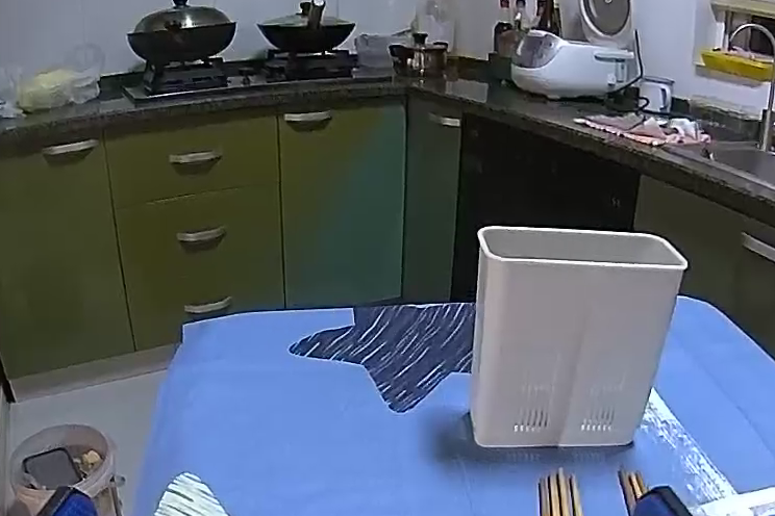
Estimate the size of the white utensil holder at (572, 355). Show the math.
Actual size ≈ 16.8 cm
Edge pixels: (570, 448), (584, 229)
Size in the image = √((584 - 570)² + (448 - 229)²) = 219 px
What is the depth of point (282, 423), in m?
0.512
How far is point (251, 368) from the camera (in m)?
0.585
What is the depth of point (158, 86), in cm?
166.7
